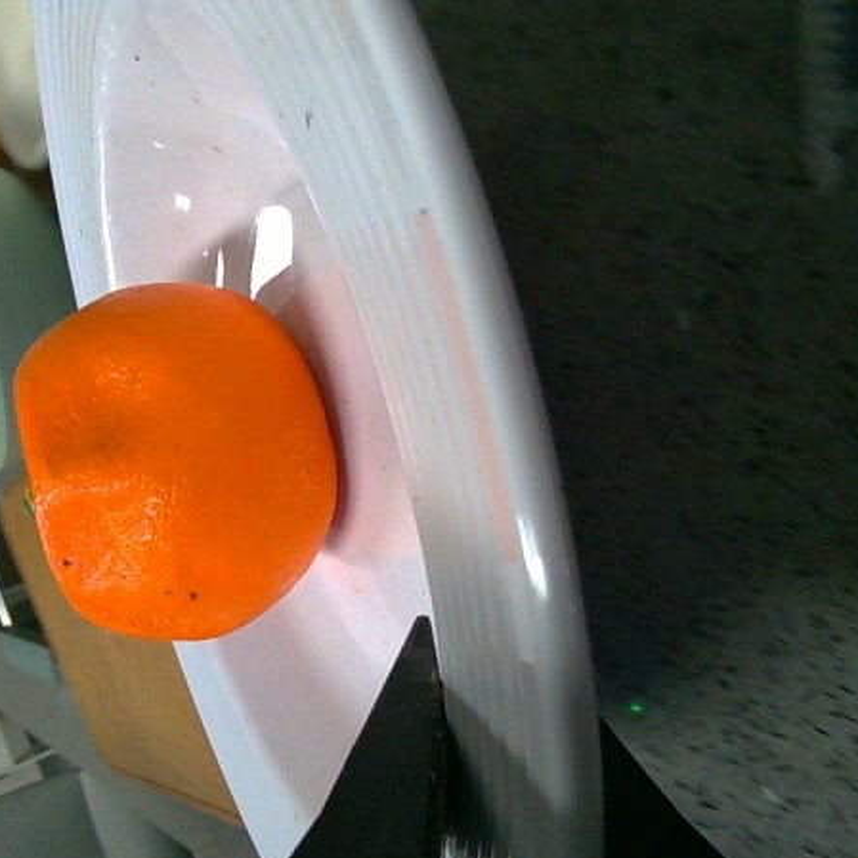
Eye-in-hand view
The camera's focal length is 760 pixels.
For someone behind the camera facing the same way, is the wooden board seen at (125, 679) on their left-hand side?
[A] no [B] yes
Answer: [B]
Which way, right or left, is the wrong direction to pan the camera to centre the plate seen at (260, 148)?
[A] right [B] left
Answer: [A]
